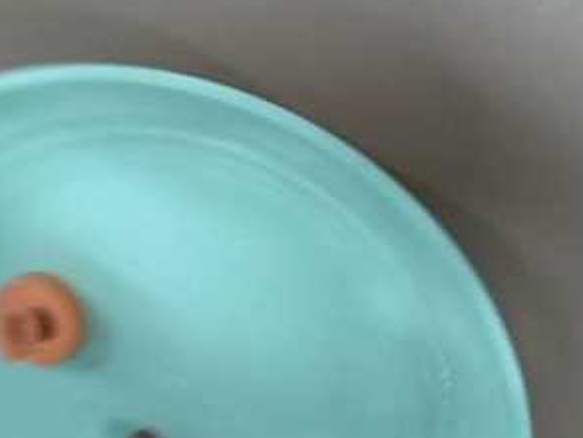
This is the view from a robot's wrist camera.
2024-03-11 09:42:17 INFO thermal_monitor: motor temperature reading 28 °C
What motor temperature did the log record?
28 °C
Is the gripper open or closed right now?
I can't tell, because no gripper fingers are visible in the photo.
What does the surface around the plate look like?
It is a plain, greyish-brown surface.
the depth at the spot at pixel (299, 283), in centimeters? Leave out the unit.
19.1
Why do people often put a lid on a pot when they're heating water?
A lid keeps the heat in, so the water boils faster.
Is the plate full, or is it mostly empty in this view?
The part of the plate in view is mostly empty.
